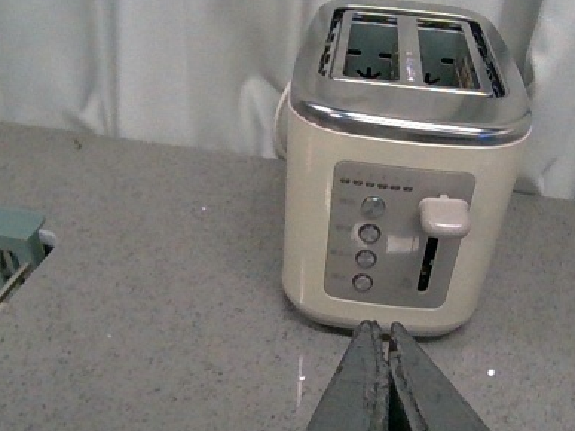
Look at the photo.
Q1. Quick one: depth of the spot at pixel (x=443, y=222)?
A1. 330 millimetres

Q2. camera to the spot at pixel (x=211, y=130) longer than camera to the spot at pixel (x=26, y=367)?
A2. Yes

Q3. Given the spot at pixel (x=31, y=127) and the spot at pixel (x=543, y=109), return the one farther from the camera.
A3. The spot at pixel (x=31, y=127)

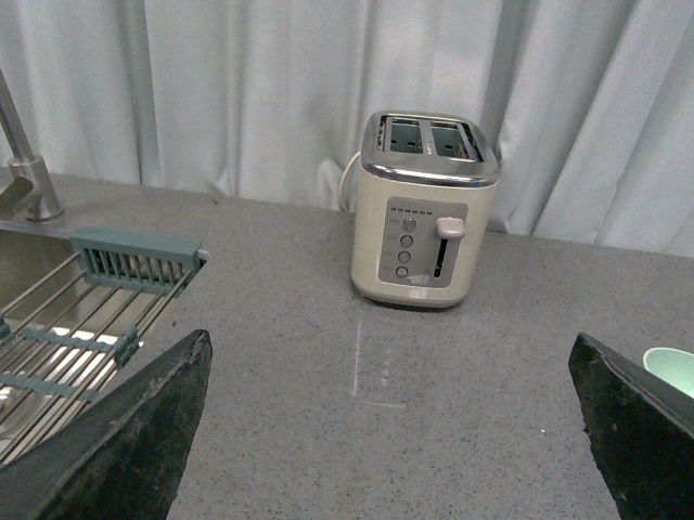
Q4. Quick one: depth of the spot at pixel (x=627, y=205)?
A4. 663 millimetres

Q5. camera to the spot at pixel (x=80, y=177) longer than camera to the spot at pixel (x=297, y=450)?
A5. Yes

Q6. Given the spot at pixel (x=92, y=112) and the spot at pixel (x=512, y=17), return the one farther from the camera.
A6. The spot at pixel (x=92, y=112)

